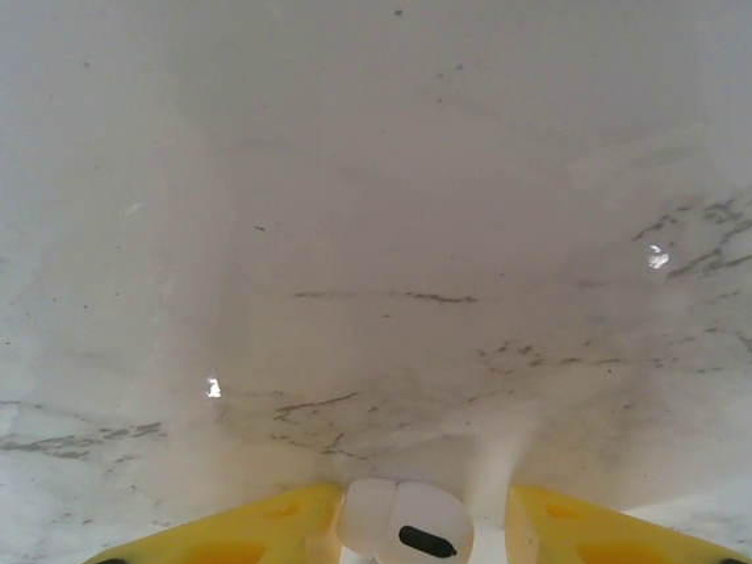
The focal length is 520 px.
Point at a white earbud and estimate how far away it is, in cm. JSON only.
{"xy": [405, 529], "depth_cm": 8.6}
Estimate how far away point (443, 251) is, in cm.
7.0
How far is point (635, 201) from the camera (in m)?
0.067
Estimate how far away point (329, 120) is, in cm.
6.1
